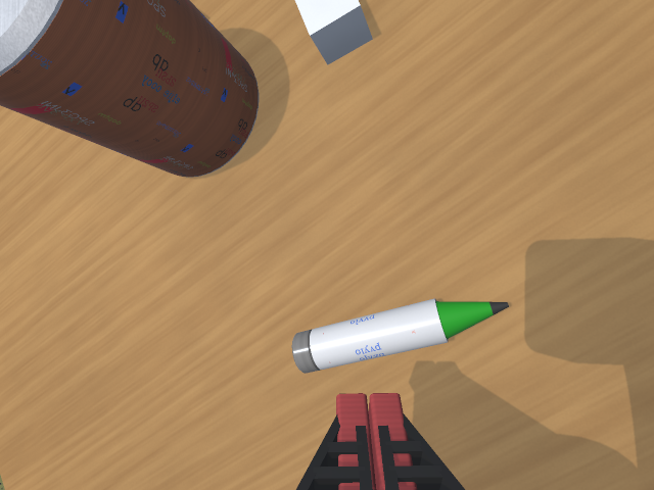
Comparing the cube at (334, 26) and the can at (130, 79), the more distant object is the cube.
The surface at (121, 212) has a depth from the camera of 23.2 cm.
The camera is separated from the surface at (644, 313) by 14.7 cm.
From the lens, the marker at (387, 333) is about 15.8 cm away.
